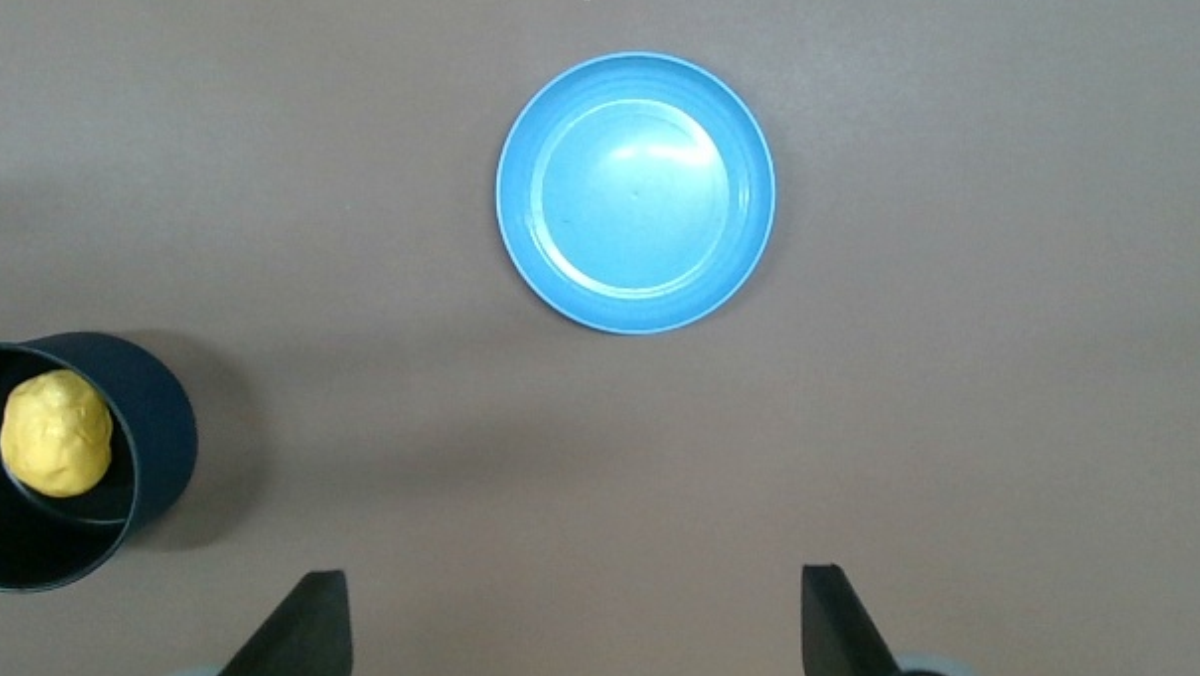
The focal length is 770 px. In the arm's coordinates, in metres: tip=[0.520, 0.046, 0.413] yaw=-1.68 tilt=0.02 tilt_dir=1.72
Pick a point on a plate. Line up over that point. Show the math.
Plate: pixel (636, 177)
Where the gripper would land: (615, 315)
Gap right in the image ~ 0.016 m
Gap up in the image ~ 0.099 m
Image right, in the arm's axes = (cos(yaw), sin(yaw)) = (cos(-1.68), sin(-1.68)) = (-0.109, -0.994)
Image up, in the arm's axes = (-sin(yaw), cos(yaw)) = (0.994, -0.109)
Move = gap right * image right + gap up * image up = 0.016 * (-0.109, -0.994) + 0.099 * (0.994, -0.109) = (0.097, -0.027) m
Target = tip + move = (0.520, 0.046) + (0.097, -0.027) = (0.617, 0.019) m
Distance to move = sqrt(0.097**2 + (-0.027)**2) = 0.101 m
Lined up already (within 0.02 m)? 0.101 >= 0.02, so no
